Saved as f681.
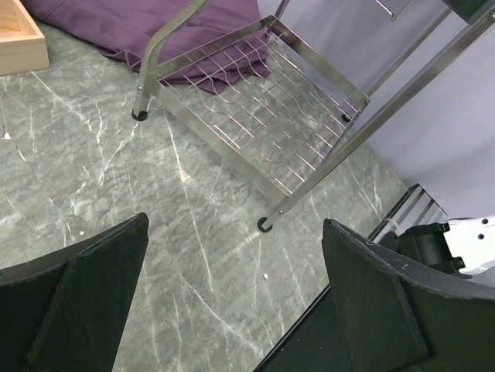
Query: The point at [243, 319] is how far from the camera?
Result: Looks like 38.7cm.
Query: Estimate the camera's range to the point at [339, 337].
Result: Estimated at 42.6cm.
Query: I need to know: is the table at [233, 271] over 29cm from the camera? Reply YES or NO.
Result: YES.
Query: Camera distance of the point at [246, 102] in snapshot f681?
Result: I'd estimate 58.8cm.
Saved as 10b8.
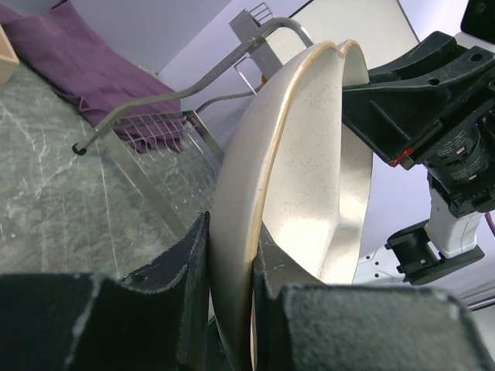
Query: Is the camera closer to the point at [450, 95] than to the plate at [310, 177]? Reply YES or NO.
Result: NO.
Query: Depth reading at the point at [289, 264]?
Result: Somewhere near 8.7cm.
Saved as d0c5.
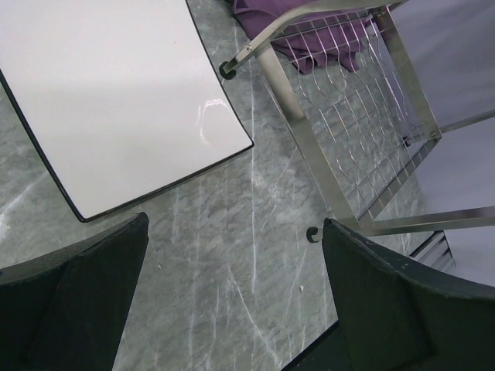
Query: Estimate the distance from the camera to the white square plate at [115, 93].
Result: About 30.9cm.
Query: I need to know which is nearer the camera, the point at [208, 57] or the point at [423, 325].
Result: The point at [423, 325] sits closer.
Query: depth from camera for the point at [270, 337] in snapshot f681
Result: It's 39.0cm away.
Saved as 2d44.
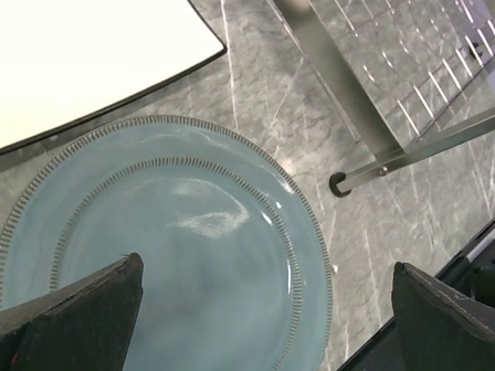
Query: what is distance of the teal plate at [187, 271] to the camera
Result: Somewhere near 28.8cm.
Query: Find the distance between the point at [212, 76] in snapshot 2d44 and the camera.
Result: It's 36.7cm away.
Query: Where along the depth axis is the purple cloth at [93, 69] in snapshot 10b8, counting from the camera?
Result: It's roughly 63.3cm from the lens.
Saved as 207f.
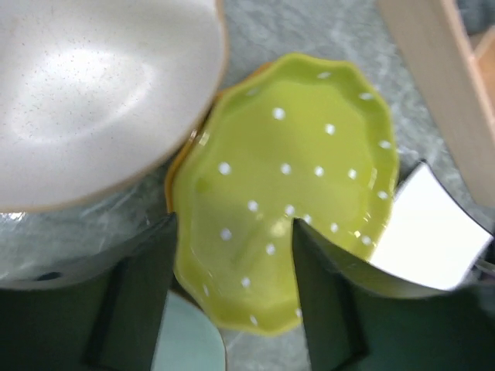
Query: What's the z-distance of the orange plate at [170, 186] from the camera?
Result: It's roughly 17.3cm from the lens.
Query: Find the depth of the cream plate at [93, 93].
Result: It's roughly 15.6cm from the lens.
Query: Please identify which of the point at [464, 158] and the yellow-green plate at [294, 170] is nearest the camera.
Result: The yellow-green plate at [294, 170] is in front.
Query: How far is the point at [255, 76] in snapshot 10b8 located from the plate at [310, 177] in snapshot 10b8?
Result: 75.7cm or so.
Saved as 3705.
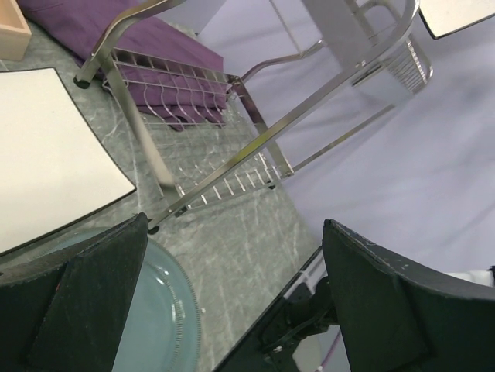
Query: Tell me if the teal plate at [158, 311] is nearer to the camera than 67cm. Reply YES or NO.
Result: YES.
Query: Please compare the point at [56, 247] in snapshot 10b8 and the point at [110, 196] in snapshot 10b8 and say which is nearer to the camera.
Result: Going with the point at [56, 247] in snapshot 10b8.
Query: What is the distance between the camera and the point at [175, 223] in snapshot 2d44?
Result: The depth is 29.2cm.
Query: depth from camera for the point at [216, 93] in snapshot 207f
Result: The depth is 16.7cm.
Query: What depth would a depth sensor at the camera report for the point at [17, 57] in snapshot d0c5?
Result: Somewhere near 26.4cm.
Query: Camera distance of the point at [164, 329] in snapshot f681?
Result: Around 34.5cm.
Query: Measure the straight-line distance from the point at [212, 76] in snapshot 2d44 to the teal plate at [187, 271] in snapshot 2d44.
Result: The distance is about 16.7cm.
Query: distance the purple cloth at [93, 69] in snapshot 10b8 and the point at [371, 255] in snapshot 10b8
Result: The distance is about 67.4cm.
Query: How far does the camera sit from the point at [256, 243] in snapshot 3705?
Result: The depth is 62.2cm.
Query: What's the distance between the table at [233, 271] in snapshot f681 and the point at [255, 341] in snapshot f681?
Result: ~9.1cm
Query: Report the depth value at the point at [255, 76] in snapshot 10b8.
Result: That's 86.3cm.
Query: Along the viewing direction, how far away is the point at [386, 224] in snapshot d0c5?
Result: The depth is 34.8cm.
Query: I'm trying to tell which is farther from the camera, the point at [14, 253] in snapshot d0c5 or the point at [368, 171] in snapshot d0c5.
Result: The point at [368, 171] in snapshot d0c5 is the more distant one.
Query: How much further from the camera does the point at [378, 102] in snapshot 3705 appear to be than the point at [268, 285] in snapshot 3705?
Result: The point at [378, 102] in snapshot 3705 is 10.0cm farther back.
